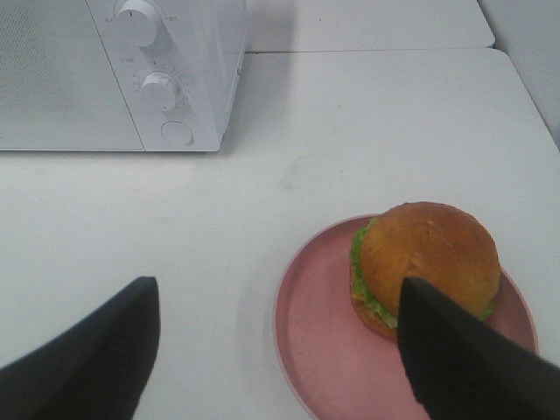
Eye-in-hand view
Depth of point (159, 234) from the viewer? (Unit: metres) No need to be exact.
0.47 m
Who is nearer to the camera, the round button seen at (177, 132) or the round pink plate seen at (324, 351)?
The round pink plate
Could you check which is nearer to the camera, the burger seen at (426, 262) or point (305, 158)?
The burger seen at (426, 262)
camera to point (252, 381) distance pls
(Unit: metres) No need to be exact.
0.36 m
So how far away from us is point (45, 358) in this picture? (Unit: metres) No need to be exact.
0.08 m
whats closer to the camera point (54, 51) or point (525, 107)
Point (54, 51)
